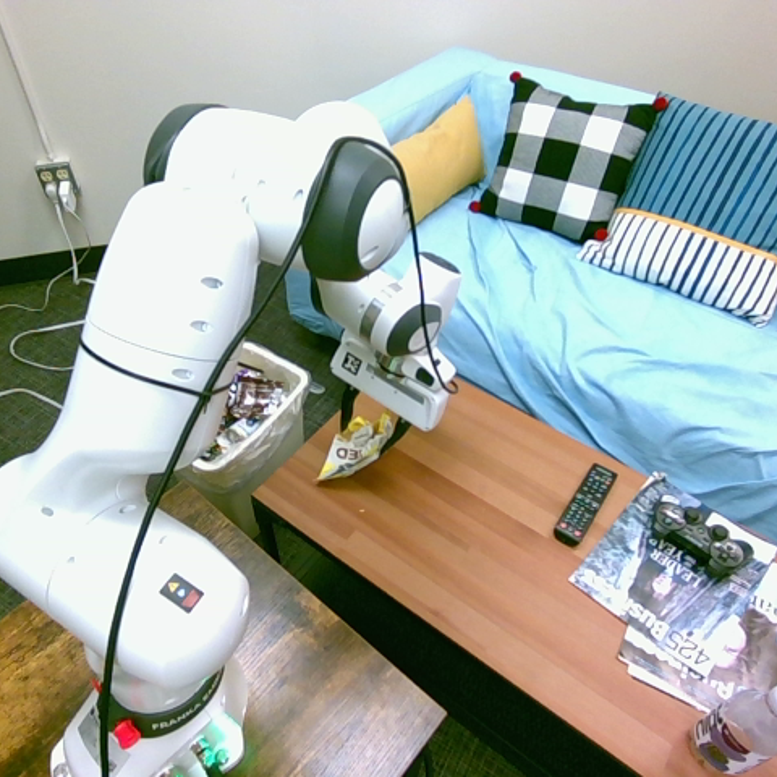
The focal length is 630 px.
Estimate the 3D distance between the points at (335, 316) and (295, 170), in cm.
44.1
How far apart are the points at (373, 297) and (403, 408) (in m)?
0.228
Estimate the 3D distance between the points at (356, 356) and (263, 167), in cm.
58.4
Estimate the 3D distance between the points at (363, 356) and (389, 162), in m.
0.570
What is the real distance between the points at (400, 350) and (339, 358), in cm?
20.5
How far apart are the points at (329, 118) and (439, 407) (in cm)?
52.2
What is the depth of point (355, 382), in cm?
103.6
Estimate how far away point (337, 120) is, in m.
0.540
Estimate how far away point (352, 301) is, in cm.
85.4
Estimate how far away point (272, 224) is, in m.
0.459
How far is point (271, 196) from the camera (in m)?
0.452
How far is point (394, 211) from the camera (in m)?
0.452
